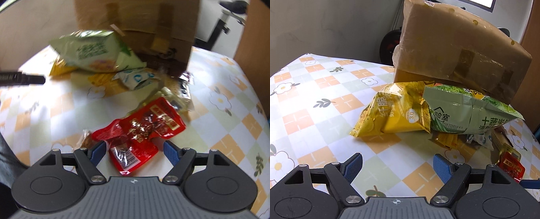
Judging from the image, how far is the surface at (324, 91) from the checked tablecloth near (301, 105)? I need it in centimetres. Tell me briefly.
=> Roughly 7.0 cm in a straight line.
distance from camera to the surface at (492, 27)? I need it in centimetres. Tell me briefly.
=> Its depth is about 22.0 cm.
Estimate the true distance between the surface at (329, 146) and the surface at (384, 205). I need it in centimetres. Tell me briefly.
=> approx 19.9 cm
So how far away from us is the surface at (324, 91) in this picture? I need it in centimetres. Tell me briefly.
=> Its depth is about 32.6 cm.
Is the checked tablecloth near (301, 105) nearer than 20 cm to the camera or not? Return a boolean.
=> False
